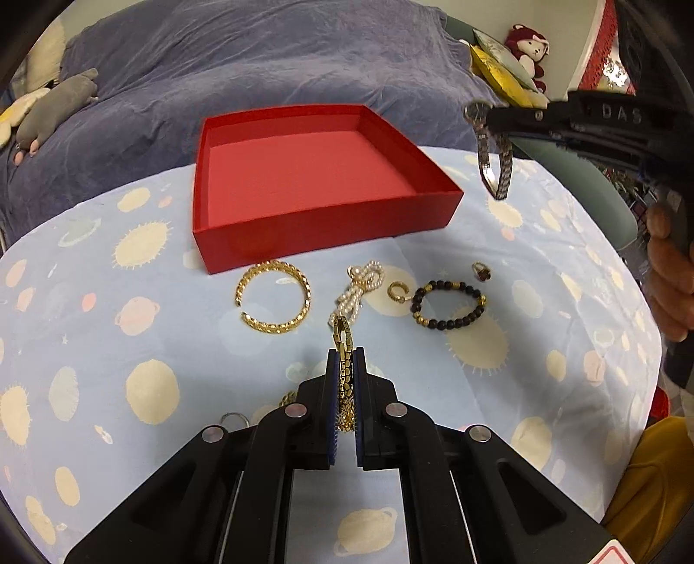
The range from the camera to the spot at pixel (x=270, y=400) is 15.4 centimeters.
The spot at pixel (x=159, y=155) has a depth from the camera of 54.7 centimeters.
Measured from the camera, the closer of the spot at pixel (x=404, y=287) and the spot at pixel (x=174, y=448) is the spot at pixel (x=174, y=448).
